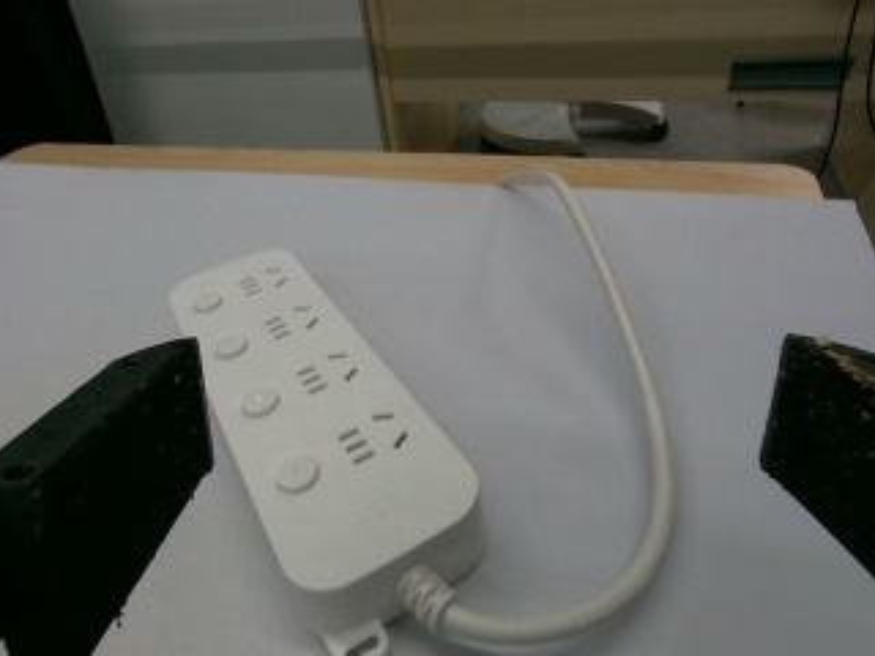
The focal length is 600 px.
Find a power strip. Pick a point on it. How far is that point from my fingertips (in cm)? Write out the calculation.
Where the fingertips would meet: at (472, 373), depth ≈ 11.2 cm
Power strip: at (318, 411), depth ≈ 22.2 cm
Ahead = object depth − fingertip depth = 22.2 − 11.2 = 11.0 cm
Right of the fingertips ≈ -4.8 cm
Down from the fingertips ≈ 2.2 cm
Distance = √(ahead² + right² + down²) = √(11.0² + (-4.8)² + 2.2²) = 12.2 cm
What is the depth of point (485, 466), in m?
0.232
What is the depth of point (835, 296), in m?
0.288
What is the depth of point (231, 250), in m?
0.393
